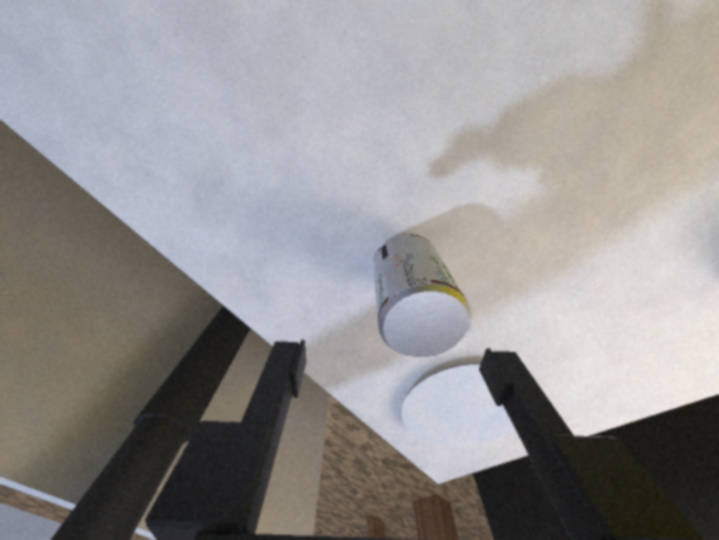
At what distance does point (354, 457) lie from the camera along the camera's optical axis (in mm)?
2069

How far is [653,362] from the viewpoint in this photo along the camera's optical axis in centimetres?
37.5

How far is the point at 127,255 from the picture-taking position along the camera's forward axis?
24.75 inches

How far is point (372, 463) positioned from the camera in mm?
2106

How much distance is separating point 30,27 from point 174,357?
56.9cm

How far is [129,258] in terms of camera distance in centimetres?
63.1

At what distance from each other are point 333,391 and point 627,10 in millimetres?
502

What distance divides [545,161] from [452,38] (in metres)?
0.14

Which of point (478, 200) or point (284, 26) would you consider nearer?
point (284, 26)

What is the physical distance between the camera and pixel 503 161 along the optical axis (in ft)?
0.82

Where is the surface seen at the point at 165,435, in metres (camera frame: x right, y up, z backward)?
(-0.296, -0.251, -0.402)

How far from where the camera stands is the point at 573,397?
0.41 m

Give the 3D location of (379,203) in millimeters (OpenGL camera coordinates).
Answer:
(21, 68, -271)

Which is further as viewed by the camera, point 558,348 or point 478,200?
point 558,348

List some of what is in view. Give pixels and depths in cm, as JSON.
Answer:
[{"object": "plate", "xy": [455, 409], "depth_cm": 42.4}, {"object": "can", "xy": [417, 298], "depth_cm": 19.4}]

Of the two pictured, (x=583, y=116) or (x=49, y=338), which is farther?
(x=49, y=338)

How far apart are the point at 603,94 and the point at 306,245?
301mm

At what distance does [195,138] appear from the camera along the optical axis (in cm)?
24.4
